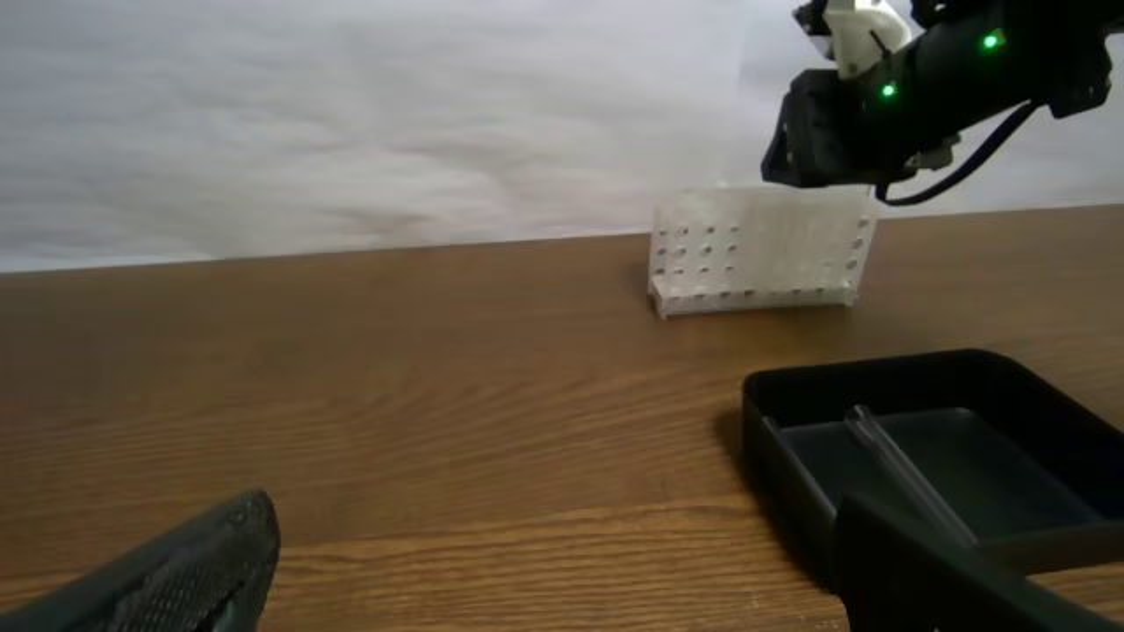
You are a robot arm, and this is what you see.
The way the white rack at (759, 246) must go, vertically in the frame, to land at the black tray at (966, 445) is down.
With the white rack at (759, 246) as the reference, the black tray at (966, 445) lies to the right in the picture.
